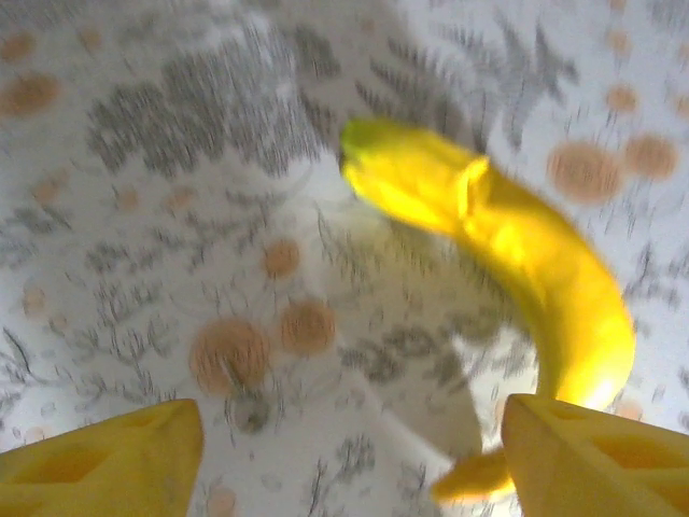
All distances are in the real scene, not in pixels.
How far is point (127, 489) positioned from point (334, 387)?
0.144 m

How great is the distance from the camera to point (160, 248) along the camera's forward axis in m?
0.224

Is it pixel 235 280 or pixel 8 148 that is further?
pixel 8 148

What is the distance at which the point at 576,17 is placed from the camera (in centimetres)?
26.7

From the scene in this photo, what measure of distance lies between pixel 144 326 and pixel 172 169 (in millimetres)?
89

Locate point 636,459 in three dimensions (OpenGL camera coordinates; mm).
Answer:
(50, -35, -71)

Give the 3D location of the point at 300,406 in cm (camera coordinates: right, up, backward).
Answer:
(-2.2, -7.1, -20.1)

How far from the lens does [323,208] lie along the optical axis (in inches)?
9.06

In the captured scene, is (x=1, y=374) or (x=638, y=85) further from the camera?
(x=638, y=85)

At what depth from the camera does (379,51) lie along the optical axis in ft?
0.854

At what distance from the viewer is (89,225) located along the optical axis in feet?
0.747

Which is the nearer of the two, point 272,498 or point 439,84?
point 272,498

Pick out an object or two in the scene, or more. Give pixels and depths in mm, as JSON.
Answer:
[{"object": "key", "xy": [250, 401], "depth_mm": 202}, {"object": "yellow banana", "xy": [517, 259], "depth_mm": 164}]

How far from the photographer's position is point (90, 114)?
248mm

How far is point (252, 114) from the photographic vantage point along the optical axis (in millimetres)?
247

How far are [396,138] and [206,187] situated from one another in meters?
0.115

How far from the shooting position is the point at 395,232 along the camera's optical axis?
0.226 metres

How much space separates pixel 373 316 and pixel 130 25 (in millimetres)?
241
